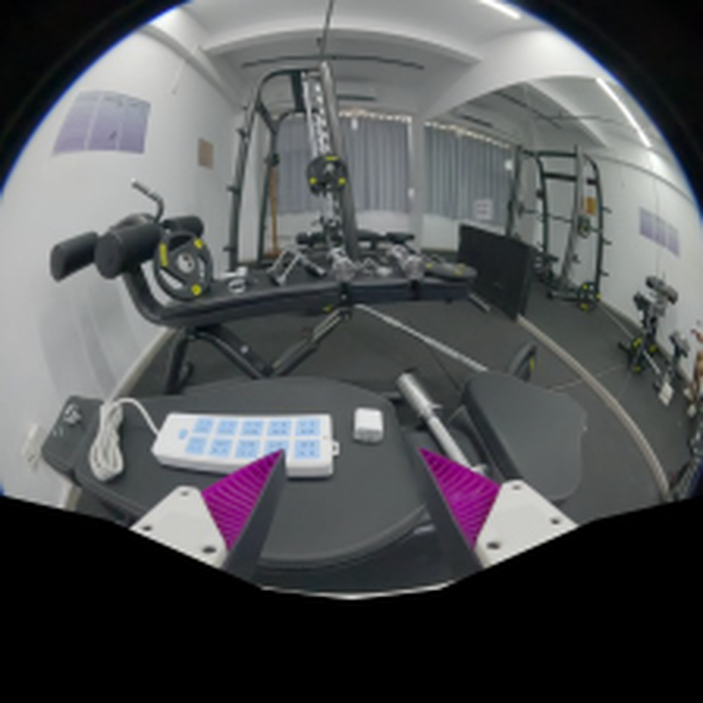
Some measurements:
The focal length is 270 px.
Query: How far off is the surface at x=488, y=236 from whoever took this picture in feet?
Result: 7.7 ft
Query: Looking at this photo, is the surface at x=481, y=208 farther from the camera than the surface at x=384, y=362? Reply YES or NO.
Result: YES
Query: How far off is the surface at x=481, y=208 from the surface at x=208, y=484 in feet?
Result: 10.1 ft
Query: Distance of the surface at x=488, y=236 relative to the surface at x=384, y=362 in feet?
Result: 6.1 ft
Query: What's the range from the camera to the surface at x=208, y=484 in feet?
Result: 1.1 ft
